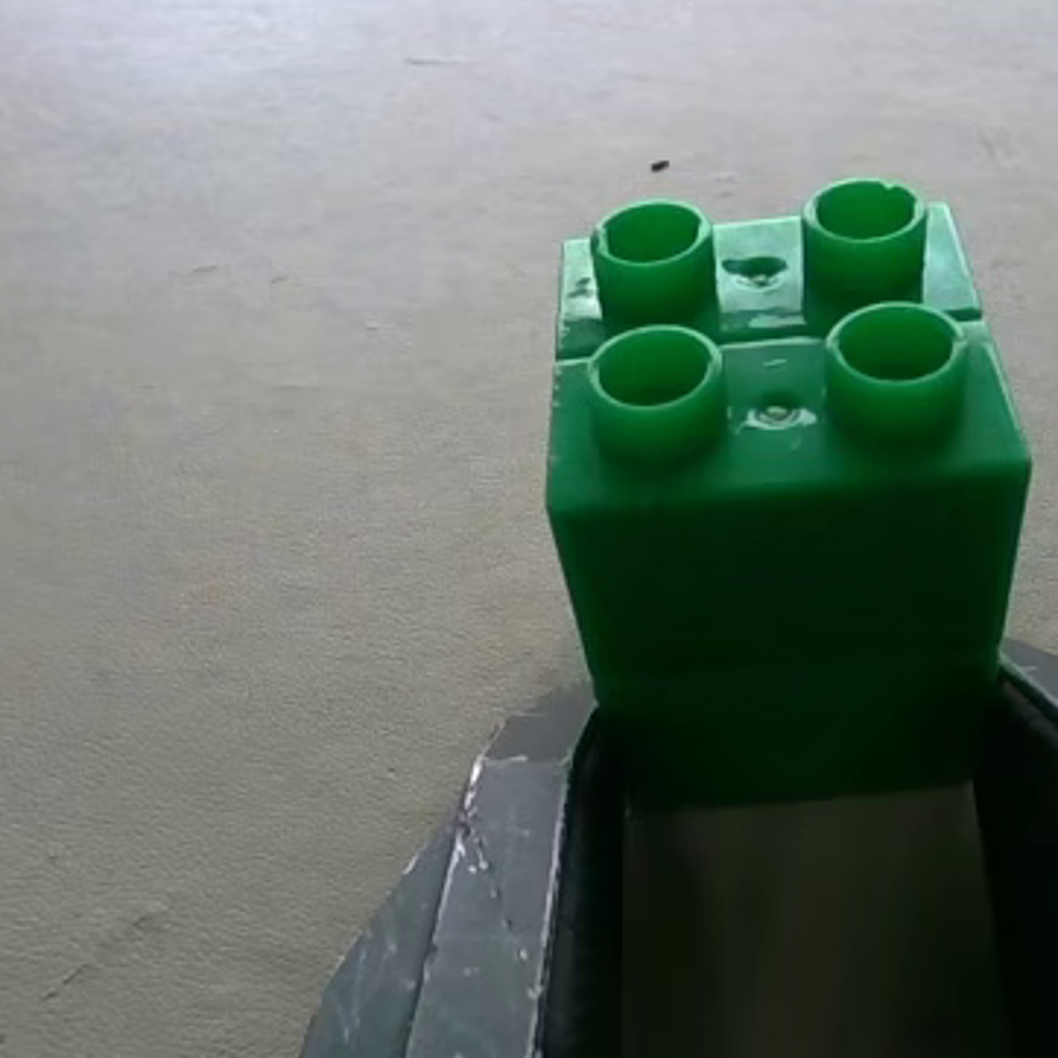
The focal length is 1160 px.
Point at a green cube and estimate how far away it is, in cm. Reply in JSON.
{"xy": [793, 457], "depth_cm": 7.5}
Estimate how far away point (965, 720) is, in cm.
8.8
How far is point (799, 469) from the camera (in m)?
0.075
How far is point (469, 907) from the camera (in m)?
0.066
